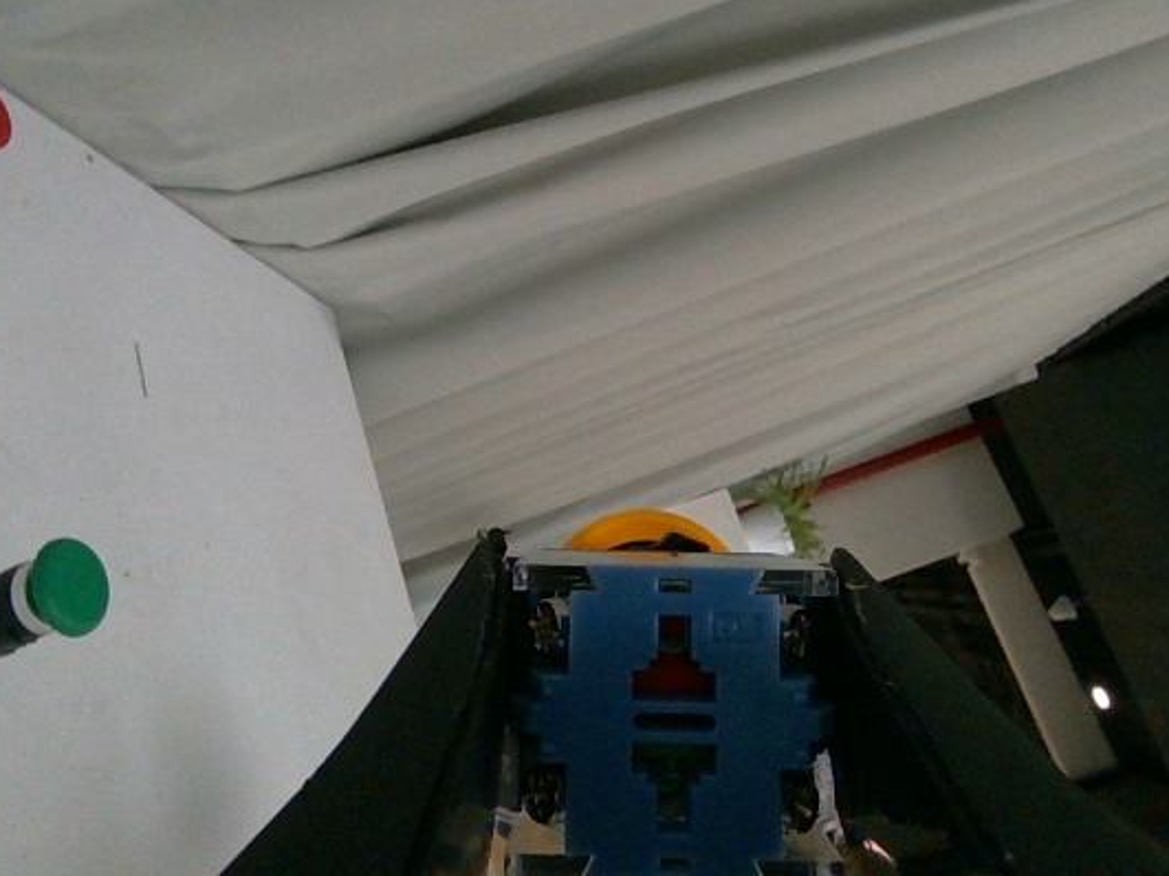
* **width of the green button seen at [67, 588]:** 3.7 centimeters
* **the green button seen at [67, 588] z-depth:** 33.0 centimeters
